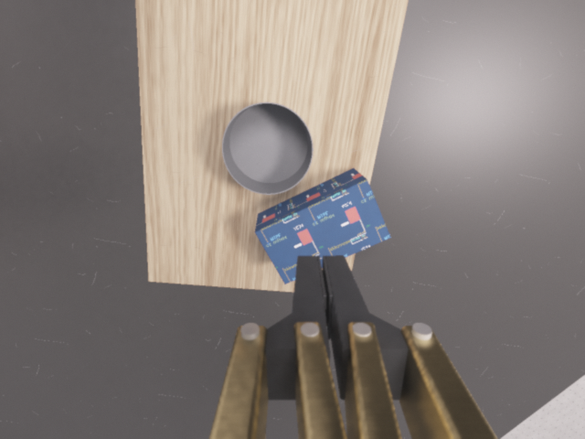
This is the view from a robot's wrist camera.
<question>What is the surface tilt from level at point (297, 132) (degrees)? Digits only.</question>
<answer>0</answer>
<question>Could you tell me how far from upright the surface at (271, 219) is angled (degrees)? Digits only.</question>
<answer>1</answer>
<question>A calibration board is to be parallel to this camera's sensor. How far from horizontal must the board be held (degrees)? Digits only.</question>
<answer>21</answer>
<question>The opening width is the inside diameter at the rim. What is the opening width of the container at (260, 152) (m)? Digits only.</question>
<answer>0.092</answer>
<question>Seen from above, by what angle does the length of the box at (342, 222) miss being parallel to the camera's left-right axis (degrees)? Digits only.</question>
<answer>26</answer>
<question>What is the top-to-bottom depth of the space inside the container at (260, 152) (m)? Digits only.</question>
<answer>0.047</answer>
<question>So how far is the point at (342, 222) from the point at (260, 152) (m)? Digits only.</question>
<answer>0.127</answer>
